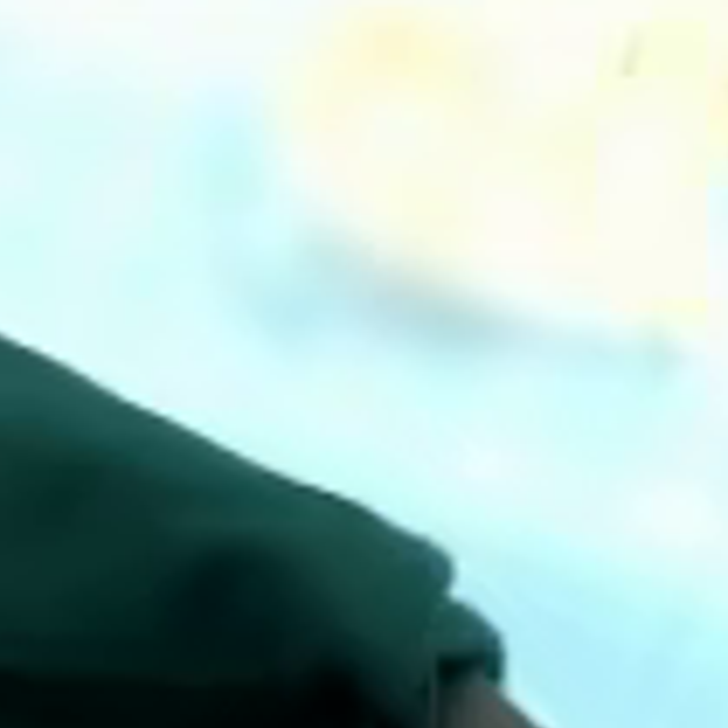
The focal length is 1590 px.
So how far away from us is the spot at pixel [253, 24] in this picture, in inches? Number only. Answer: 29.2
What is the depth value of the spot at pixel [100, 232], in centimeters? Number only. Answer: 71.3
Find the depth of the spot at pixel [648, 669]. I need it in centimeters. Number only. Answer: 59.8
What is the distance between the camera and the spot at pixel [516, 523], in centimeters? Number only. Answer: 62.9
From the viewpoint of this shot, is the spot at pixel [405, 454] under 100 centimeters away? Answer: yes
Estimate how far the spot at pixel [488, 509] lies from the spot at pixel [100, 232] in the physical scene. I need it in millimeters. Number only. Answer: 220
